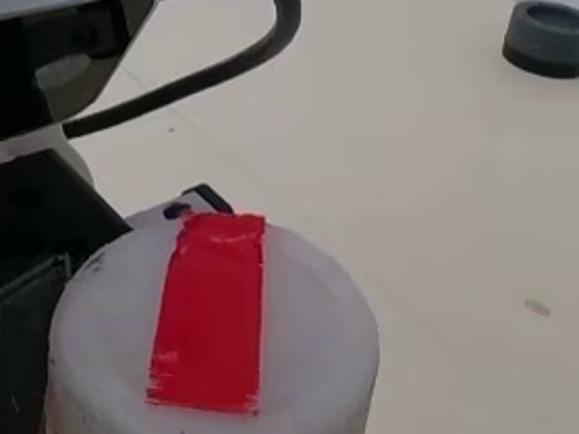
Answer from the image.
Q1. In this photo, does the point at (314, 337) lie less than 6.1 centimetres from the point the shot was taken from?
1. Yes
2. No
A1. 2

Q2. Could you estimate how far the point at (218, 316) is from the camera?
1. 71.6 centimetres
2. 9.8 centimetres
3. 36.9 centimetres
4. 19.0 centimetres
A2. 2

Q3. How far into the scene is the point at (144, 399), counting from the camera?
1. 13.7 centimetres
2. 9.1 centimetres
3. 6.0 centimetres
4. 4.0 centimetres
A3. 2

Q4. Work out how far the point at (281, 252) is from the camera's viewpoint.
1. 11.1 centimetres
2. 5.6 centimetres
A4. 1

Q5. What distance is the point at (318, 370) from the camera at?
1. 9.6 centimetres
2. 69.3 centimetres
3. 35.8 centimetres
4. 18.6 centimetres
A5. 1

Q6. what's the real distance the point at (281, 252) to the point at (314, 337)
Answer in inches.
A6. 0.6 inches.

